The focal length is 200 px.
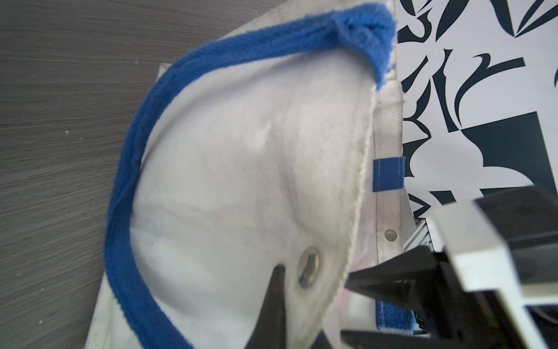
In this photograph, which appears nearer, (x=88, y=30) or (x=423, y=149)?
(x=88, y=30)

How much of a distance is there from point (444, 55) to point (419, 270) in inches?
25.24

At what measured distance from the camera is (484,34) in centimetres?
47.8

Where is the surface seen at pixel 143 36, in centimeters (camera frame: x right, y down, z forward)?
(-19.6, -17.1, 27.0)

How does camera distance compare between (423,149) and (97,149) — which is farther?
(423,149)

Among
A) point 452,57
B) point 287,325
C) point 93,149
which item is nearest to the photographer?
point 287,325

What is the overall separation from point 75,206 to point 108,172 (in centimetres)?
4.3

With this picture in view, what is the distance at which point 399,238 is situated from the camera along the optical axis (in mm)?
233

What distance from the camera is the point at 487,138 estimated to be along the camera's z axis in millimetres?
513

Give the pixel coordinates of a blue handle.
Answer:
(129,159)

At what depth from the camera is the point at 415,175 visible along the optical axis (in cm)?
67.7

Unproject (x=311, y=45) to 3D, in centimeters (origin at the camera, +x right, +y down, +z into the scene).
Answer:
(0.9, -3.9, 6.7)

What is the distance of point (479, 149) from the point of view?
533 millimetres

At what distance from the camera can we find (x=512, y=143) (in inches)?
18.88

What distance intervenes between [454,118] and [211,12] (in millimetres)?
666

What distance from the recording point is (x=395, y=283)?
0.558 feet

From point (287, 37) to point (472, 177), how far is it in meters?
0.73

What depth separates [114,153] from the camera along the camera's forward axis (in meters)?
0.23
